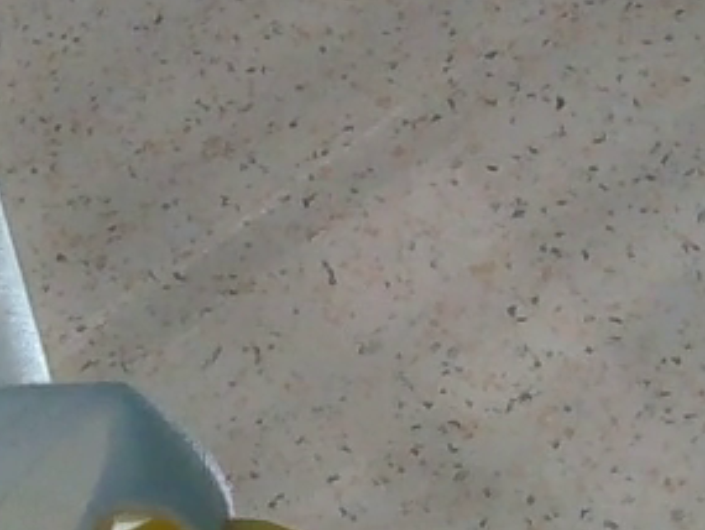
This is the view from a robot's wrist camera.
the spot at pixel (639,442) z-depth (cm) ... 28.0
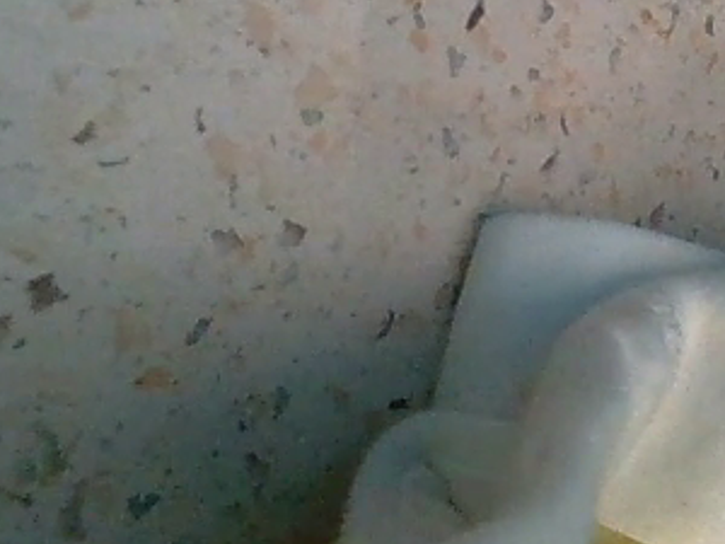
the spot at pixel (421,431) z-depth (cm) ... 8.5
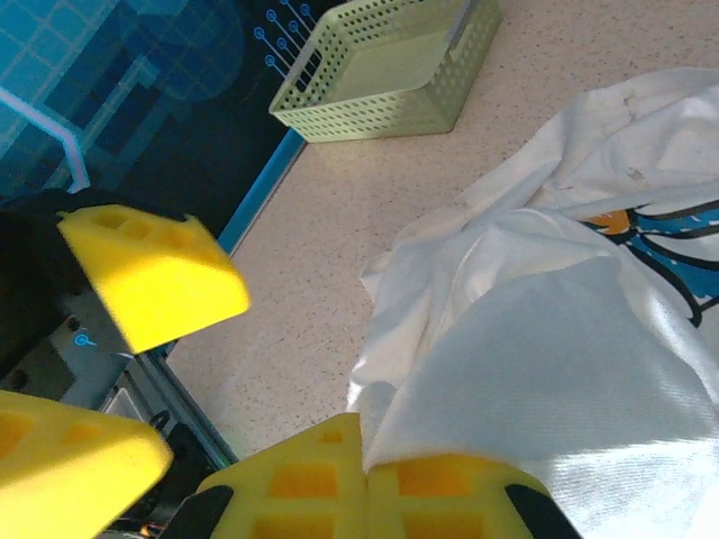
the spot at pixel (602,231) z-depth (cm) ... 32.4
